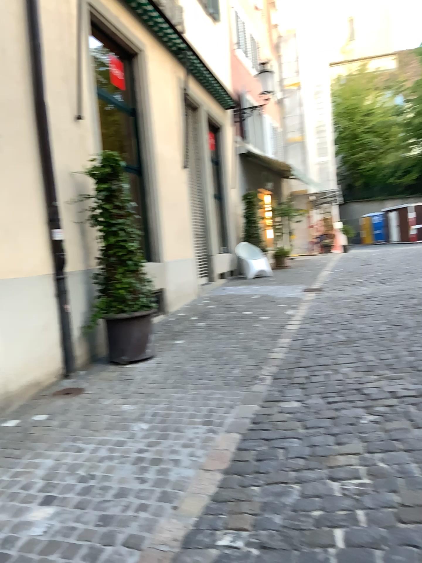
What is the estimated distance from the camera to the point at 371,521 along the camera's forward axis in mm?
2006

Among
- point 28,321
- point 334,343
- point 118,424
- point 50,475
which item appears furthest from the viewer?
point 334,343

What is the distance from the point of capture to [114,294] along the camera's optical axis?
15.8 ft

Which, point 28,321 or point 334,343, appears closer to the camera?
point 28,321

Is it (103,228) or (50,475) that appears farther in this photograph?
(103,228)

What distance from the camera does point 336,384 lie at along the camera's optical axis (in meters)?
3.66

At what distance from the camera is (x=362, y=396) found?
11.1ft

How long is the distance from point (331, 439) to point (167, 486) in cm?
100

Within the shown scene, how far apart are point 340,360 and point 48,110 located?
11.4 feet

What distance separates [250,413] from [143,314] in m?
1.82

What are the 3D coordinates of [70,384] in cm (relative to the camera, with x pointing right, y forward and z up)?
(-125, 420, -98)

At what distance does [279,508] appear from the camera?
2199 mm

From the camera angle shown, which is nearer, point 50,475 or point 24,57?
point 50,475

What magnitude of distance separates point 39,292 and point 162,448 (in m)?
1.89

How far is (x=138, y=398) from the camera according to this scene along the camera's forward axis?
3.81m

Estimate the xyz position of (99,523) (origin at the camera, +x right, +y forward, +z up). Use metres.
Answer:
(-0.53, 2.23, -1.18)

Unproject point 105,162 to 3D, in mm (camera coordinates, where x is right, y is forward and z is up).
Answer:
(-1071, 4809, 1153)

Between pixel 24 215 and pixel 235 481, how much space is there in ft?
9.11

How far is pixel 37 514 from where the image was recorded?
236 centimetres

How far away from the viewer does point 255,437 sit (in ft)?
9.71

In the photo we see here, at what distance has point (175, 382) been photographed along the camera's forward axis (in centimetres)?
409

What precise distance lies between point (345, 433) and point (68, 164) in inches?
140

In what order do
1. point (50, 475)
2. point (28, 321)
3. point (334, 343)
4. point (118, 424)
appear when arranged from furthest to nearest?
point (334, 343), point (28, 321), point (118, 424), point (50, 475)
